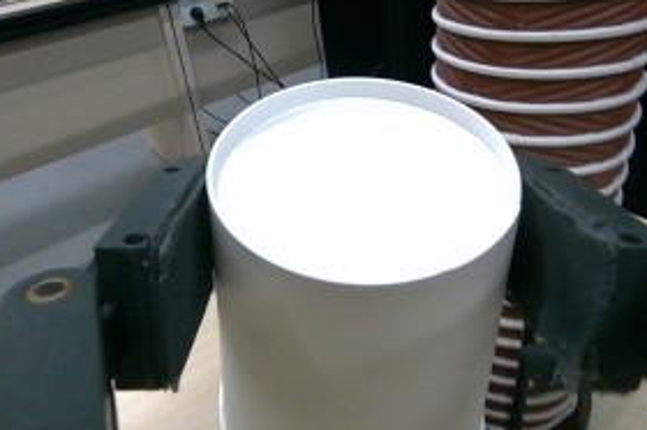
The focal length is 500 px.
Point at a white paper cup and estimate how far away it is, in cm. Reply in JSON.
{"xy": [366, 179], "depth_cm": 8.8}
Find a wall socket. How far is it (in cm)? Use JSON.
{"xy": [209, 8], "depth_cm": 148.4}
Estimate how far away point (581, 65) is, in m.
0.178
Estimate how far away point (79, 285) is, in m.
0.068
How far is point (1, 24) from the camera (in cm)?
81.0
